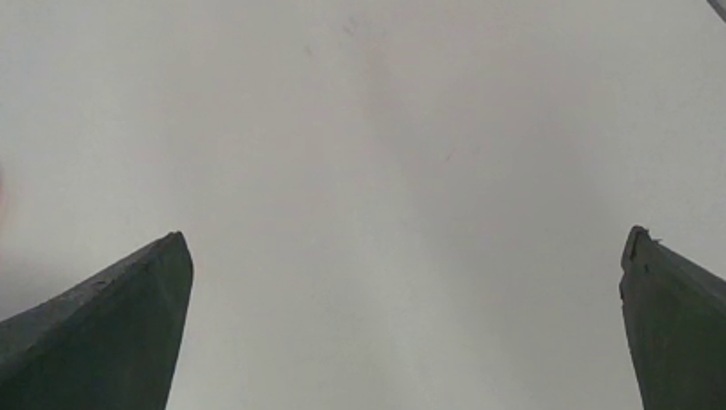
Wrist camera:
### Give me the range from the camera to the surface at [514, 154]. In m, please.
Somewhere near 0.446 meters.

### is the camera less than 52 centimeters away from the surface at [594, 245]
Yes

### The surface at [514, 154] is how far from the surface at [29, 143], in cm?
It's about 35.8 centimeters.

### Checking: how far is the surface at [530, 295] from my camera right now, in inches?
The depth is 15.8 inches.

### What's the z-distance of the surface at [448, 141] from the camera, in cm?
It's roughly 46.5 centimeters from the lens.

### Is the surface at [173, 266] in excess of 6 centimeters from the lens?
Yes

